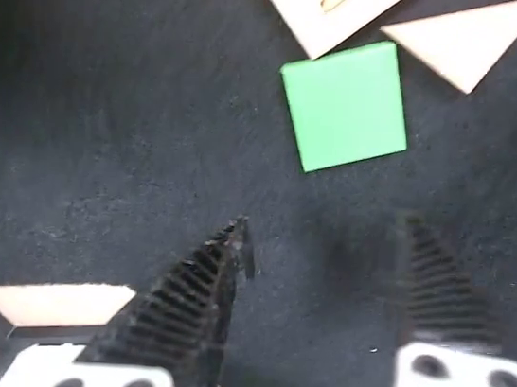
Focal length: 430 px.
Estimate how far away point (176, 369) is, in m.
0.079
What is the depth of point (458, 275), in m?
0.105
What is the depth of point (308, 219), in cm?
17.2
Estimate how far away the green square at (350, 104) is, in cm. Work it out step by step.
Actual span: about 3.7 cm
Edge pixels: (291, 118), (400, 94)
Apparent span = sqrt((400 - 291)^2 + (118 - 94)^2) = 112 px
Depth = focal length * actual span / apparent span = 430 * 3.7 / 112 = 14.2 cm
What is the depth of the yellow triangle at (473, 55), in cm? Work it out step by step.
Actual span: about 2.4 cm
Edge pixels: (465, 10), (479, 82)
Apparent span = sqrt((479 - 465)^2 + (82 - 10)^2) = 73 px
Depth = focal length * actual span / apparent span = 430 * 2.4 / 73 = 14.1 cm
